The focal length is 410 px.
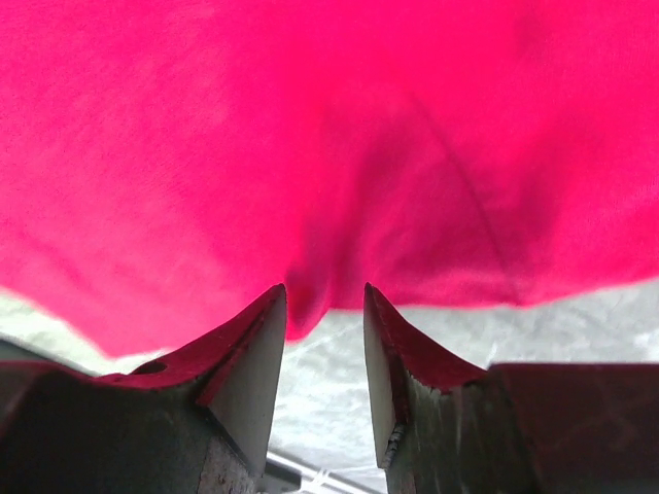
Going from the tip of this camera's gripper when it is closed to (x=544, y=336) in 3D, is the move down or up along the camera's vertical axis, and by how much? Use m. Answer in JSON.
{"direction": "down", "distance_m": 0.024}

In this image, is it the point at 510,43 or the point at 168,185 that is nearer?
the point at 510,43

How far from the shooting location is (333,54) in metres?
0.101

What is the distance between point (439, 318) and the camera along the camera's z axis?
178 mm

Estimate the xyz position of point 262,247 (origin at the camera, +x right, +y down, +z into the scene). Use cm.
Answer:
(-2.8, 0.1, 14.9)

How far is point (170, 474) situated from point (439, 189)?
107 mm

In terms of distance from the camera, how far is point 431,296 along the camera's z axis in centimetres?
16.4

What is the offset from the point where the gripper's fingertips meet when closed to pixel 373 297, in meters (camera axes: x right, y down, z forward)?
(0.017, -0.002, -0.020)

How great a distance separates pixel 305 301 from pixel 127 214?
0.073m

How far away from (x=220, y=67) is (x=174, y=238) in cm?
6.7

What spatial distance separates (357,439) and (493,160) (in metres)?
0.229

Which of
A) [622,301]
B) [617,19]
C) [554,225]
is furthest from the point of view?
[622,301]

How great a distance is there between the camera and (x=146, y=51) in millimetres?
99

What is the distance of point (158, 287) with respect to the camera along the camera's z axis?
162 mm

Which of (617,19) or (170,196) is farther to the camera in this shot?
(170,196)

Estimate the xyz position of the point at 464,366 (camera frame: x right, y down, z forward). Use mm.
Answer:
(24, 23, 78)

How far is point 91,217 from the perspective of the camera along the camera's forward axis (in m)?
0.137

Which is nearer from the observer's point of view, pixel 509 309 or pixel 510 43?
pixel 510 43

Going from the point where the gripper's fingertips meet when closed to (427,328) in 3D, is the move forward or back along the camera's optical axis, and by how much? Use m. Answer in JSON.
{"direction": "forward", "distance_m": 0.035}

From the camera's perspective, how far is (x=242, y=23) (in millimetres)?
95

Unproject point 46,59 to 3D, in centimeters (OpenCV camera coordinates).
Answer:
(-7.2, -4.6, 9.9)

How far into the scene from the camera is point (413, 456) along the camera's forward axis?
62 mm

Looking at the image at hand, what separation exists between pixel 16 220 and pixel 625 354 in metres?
0.269

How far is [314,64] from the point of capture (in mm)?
103

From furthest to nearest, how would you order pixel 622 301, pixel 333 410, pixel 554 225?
pixel 333 410 → pixel 622 301 → pixel 554 225

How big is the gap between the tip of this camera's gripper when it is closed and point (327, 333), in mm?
43

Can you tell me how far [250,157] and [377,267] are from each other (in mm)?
63
